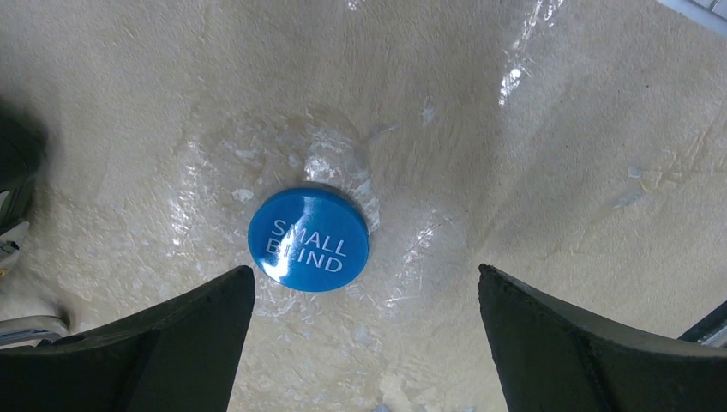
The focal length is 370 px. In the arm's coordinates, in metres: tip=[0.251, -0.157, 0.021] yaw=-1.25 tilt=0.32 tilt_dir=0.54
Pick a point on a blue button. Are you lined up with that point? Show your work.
Blue button: pixel (306, 233)
Spot straight below the gripper: (367, 262)
Gap right in the image ≈ -0.024 m
Gap up in the image ≈ 0.014 m
Image right, in the arm's axes = (cos(yaw), sin(yaw)) = (cos(-1.25), sin(-1.25)) = (0.315, -0.949)
Image up, in the arm's axes = (-sin(yaw), cos(yaw)) = (0.949, 0.315)
Move = gap right × image right + gap up × image up = -0.024 × (0.315, -0.949) + 0.014 × (0.949, 0.315) = (0.006, 0.027) m
New position = tip + move = (0.251, -0.157) + (0.006, 0.027) = (0.257, -0.130) m
Length of the move = √(0.006² + 0.027²) = 0.028 m
Lined up (within 0.02 m)? 0.028 ≥ 0.02, so no
